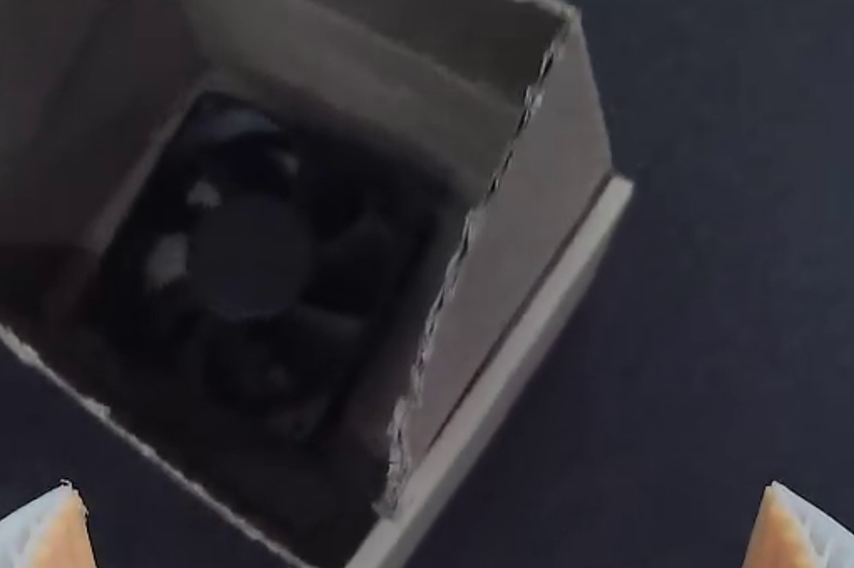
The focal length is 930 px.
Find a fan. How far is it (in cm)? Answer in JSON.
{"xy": [266, 248], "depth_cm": 28.9}
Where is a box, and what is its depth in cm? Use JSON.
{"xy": [50, 72], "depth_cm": 25.2}
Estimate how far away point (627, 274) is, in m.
0.319
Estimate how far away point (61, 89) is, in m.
0.263
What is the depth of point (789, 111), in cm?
33.0
